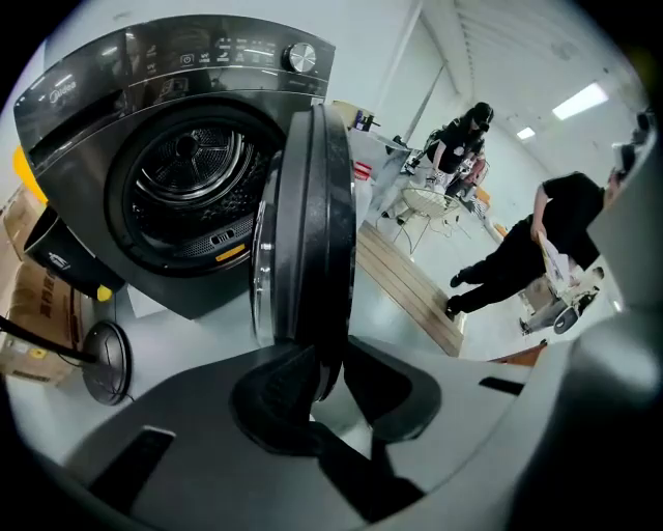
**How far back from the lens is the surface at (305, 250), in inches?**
The surface at (305, 250) appears at a camera distance of 3.2 inches.

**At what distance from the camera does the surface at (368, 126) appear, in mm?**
The z-distance from the camera to the surface at (368, 126) is 1210 millimeters.

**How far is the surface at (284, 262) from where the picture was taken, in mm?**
The surface at (284, 262) sits 84 millimeters from the camera.

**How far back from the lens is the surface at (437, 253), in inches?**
The distance between the lens and the surface at (437, 253) is 69.9 inches.

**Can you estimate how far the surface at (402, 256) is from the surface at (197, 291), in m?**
Taking depth into account, the surface at (197, 291) and the surface at (402, 256) are 1.494 meters apart.

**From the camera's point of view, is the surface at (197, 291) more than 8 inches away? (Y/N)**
Y

